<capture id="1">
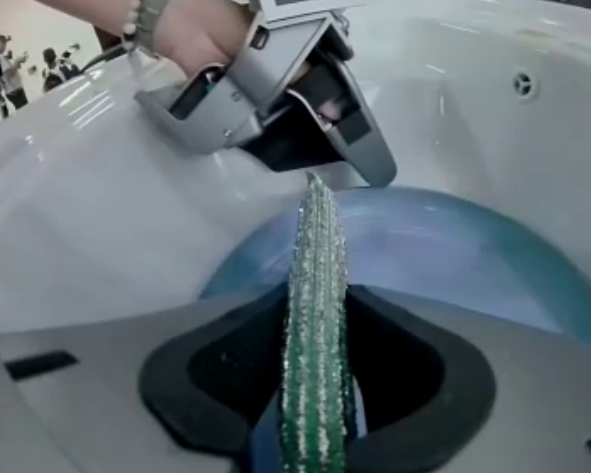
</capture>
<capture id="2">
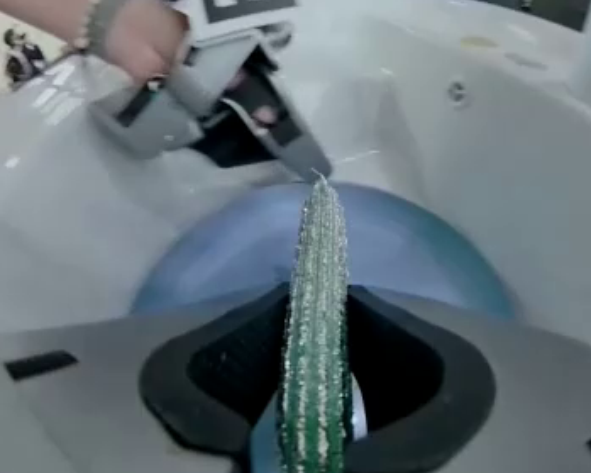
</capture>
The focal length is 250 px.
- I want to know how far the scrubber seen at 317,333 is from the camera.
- 9.1 centimeters
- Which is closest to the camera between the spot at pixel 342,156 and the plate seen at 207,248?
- the plate seen at 207,248
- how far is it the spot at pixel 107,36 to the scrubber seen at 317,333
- 21.0 centimeters
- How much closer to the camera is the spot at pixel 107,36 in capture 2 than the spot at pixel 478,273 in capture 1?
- 5.3 centimeters
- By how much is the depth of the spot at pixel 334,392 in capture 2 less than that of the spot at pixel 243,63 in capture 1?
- 3.3 centimeters
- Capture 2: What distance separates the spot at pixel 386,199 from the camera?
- 22.1 centimeters
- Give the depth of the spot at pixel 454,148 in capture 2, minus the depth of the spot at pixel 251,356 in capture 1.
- 9.0 centimeters
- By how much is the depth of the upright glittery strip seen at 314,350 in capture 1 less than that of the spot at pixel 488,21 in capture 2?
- 6.8 centimeters
